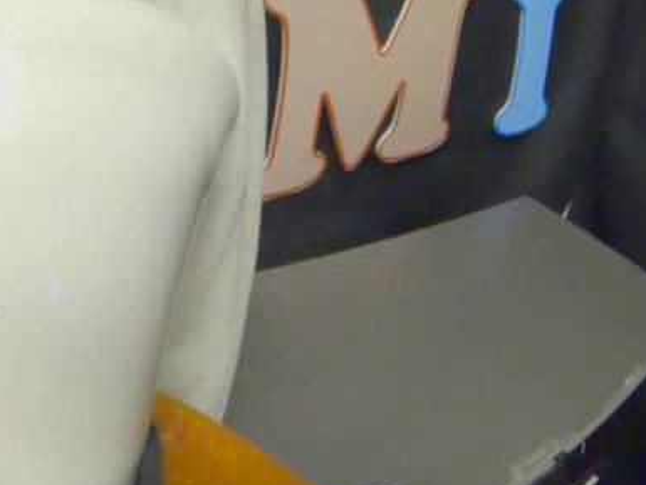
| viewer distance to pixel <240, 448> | 115 mm. |
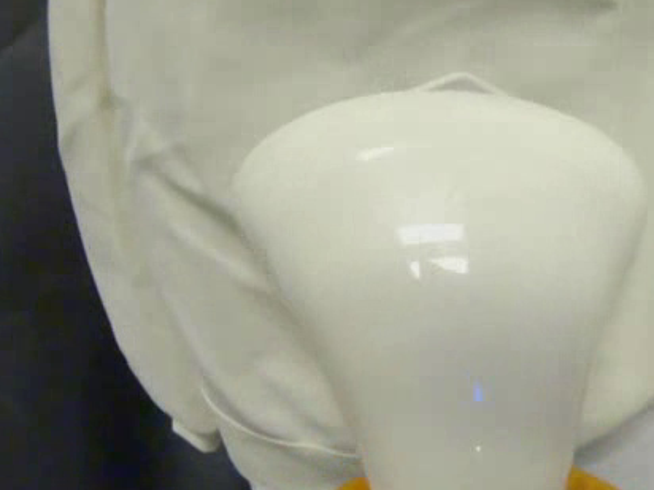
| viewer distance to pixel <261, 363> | 177 mm. |
